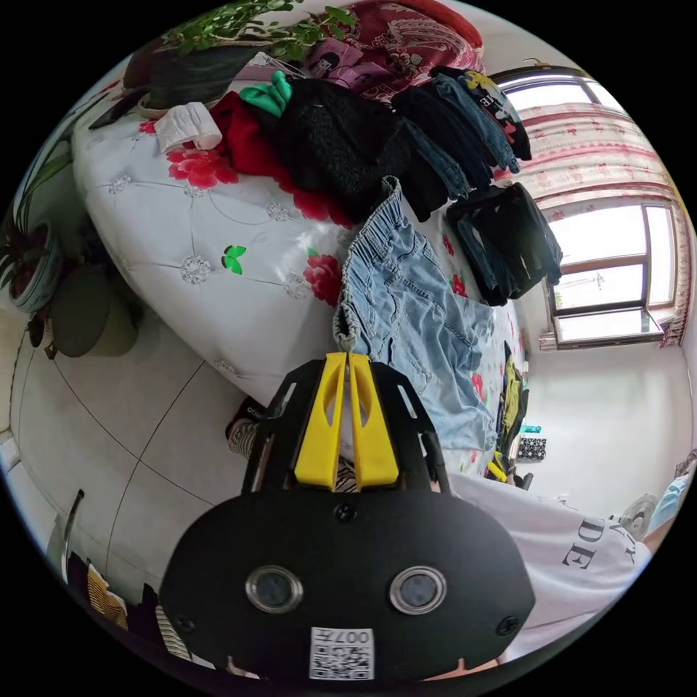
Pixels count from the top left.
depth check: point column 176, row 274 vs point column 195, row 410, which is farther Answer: point column 195, row 410
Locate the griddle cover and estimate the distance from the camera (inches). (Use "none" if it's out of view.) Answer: none
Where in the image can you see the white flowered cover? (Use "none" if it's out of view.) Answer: column 218, row 239
